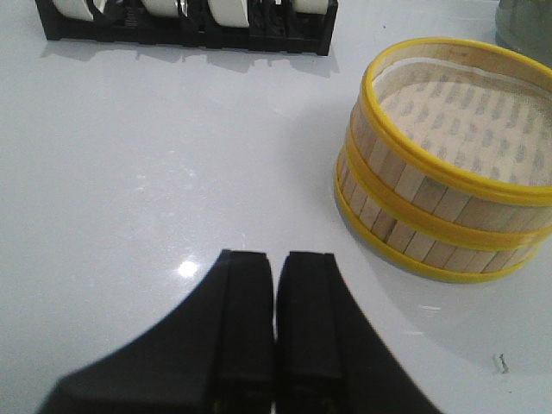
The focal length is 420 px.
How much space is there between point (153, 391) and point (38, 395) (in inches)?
12.01

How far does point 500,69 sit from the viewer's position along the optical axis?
1.488 feet

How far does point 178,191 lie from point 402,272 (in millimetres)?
236

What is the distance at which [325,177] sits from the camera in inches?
18.69

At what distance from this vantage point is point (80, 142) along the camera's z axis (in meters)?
0.469

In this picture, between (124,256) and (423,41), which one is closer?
(124,256)

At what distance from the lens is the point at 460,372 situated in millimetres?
345

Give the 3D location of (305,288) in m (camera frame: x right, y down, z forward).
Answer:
(0.007, 0.023, 0.097)

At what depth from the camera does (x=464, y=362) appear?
0.350 m

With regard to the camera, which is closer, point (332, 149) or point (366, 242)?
point (366, 242)

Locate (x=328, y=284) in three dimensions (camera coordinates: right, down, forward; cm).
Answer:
(1.2, 2.3, 9.9)

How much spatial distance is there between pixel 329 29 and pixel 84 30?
346 mm

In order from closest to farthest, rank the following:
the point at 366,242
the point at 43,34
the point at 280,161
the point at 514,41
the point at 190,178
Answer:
the point at 366,242 < the point at 190,178 < the point at 280,161 < the point at 43,34 < the point at 514,41

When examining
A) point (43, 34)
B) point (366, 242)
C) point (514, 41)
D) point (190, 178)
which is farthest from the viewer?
point (514, 41)

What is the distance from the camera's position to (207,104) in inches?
21.20

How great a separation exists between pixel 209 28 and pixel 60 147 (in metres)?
0.276

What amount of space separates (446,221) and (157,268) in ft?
0.819

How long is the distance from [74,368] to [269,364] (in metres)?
0.301

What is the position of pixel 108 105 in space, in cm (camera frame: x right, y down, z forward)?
(-20.4, -10.0, 51.6)

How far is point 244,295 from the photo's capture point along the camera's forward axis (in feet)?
0.309

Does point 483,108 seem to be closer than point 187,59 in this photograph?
Yes

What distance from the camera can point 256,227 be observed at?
1.371ft

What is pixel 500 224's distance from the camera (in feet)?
1.103
